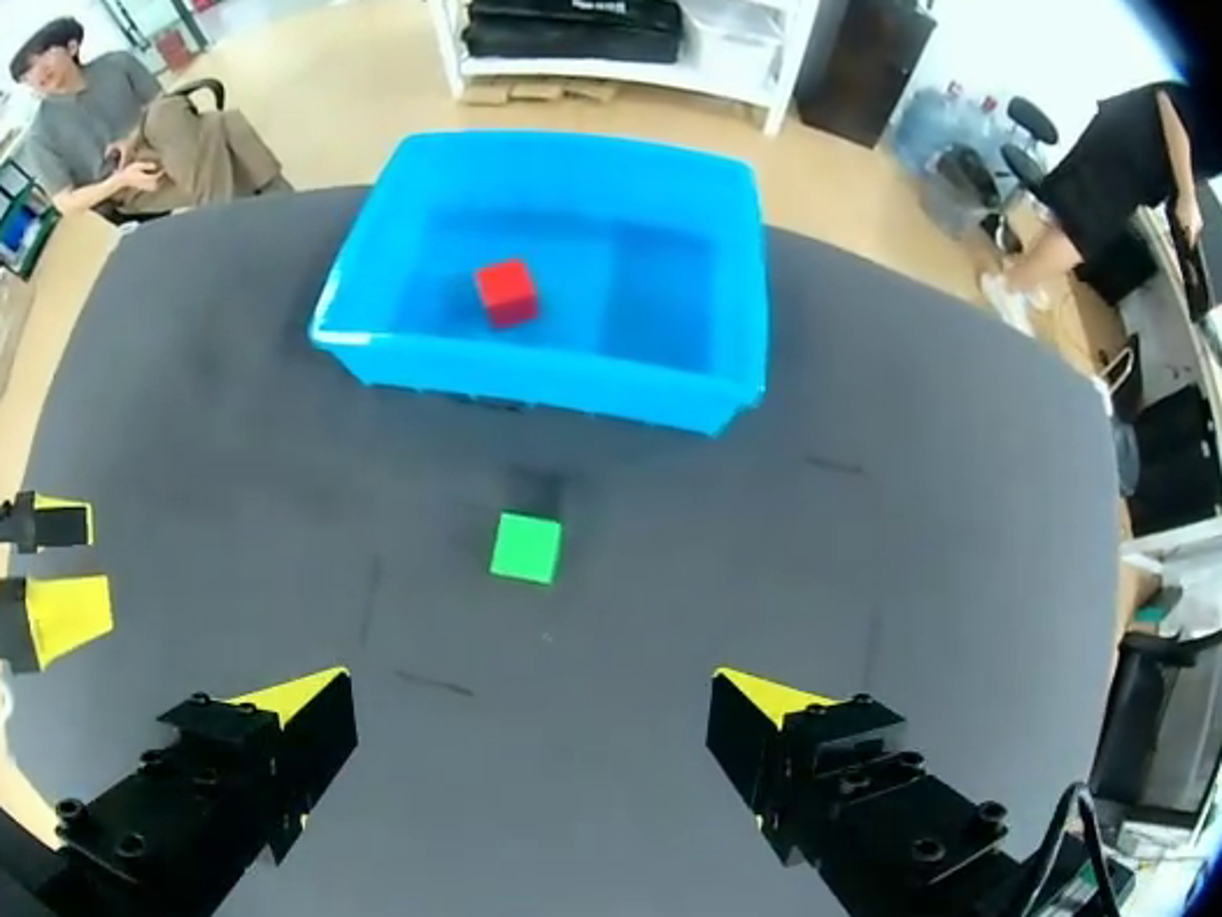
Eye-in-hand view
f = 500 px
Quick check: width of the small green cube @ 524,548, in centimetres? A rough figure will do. About 3 cm
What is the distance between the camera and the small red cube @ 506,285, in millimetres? About 262 mm
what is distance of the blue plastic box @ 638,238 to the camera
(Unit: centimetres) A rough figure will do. About 30 cm
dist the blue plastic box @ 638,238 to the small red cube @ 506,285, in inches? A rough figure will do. About 4 in
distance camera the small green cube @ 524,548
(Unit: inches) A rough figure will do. About 9 in
